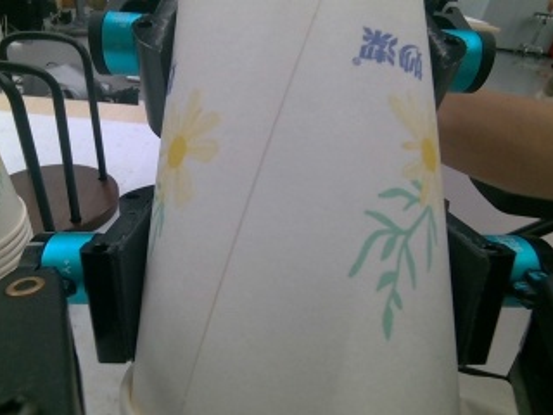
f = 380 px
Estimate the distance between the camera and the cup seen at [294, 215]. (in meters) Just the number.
0.066

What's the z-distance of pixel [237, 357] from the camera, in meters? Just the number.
0.065

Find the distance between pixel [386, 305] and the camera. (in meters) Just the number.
0.067

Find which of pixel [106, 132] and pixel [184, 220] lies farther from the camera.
pixel [106, 132]

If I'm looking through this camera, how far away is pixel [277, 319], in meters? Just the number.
0.065

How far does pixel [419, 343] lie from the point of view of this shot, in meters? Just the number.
0.069

